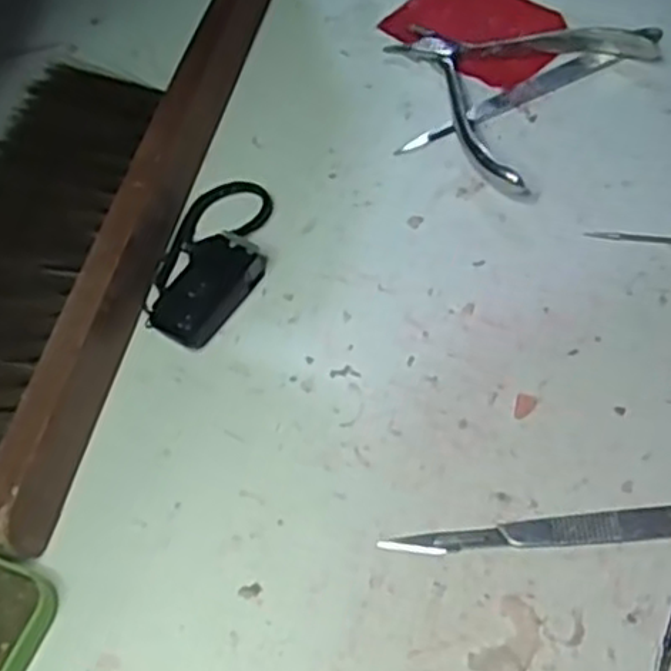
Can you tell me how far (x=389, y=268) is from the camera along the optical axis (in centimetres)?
33.8

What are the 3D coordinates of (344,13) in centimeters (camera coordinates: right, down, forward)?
(0.4, -16.3, 43.1)

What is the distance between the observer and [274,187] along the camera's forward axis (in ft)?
1.210

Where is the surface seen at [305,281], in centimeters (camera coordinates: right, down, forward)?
(-1.2, -2.1, 34.0)

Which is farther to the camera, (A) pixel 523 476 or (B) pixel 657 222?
(B) pixel 657 222

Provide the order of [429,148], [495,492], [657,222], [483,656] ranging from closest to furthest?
[483,656], [495,492], [657,222], [429,148]

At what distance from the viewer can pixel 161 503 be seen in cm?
29.8

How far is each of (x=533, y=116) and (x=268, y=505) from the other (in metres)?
0.204

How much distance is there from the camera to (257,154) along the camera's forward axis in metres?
0.381

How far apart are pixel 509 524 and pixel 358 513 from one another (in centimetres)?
4.9

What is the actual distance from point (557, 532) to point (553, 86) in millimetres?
208

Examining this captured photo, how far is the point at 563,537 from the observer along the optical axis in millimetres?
271

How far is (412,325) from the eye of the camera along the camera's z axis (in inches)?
12.73

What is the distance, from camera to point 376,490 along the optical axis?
0.946 feet

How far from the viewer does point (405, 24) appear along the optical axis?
415 millimetres

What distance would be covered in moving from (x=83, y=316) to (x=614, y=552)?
0.194m

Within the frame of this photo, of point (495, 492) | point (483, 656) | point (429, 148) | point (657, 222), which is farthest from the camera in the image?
point (429, 148)

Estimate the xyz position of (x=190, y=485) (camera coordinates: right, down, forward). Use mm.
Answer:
(-49, 51, 300)

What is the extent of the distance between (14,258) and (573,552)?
23.0cm

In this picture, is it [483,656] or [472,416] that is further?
[472,416]

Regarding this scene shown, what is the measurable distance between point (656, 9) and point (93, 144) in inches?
10.48

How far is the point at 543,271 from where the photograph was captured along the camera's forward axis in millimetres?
328

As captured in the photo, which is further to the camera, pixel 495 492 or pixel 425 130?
pixel 425 130
